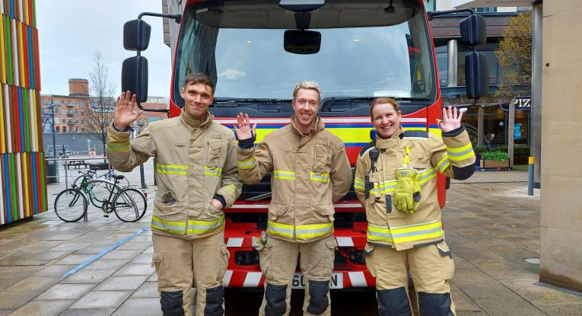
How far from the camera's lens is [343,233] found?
3295 millimetres

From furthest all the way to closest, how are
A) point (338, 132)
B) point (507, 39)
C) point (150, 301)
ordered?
point (507, 39) → point (150, 301) → point (338, 132)

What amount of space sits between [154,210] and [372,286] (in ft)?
5.50

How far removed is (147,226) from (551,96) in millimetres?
6416

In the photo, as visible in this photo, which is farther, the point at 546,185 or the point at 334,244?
the point at 546,185

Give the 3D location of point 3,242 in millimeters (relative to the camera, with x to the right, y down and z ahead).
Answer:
(-4315, 1267, 6582)

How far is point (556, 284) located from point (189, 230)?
3.56 meters

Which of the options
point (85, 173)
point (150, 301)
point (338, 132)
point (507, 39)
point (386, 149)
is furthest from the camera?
point (507, 39)

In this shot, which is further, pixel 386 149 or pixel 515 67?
pixel 515 67

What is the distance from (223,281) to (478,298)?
2.40 meters

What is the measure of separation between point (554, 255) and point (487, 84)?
1.85m

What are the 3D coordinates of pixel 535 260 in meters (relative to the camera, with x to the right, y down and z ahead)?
(2.90, 1.22, 5.21)

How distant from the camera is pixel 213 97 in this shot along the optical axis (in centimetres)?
326

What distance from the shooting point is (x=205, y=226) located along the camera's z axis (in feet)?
9.46

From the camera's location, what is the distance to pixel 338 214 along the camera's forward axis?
340cm

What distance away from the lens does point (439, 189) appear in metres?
3.43

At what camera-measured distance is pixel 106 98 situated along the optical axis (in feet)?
90.1

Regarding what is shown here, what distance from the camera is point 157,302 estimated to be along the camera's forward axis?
4.07 meters

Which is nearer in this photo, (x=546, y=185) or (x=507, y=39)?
(x=546, y=185)

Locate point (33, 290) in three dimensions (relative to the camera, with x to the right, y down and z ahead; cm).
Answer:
(-261, 135, 446)

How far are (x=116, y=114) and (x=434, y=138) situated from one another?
6.66 feet

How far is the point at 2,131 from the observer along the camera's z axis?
7.39 m

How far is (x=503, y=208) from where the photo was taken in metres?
9.14
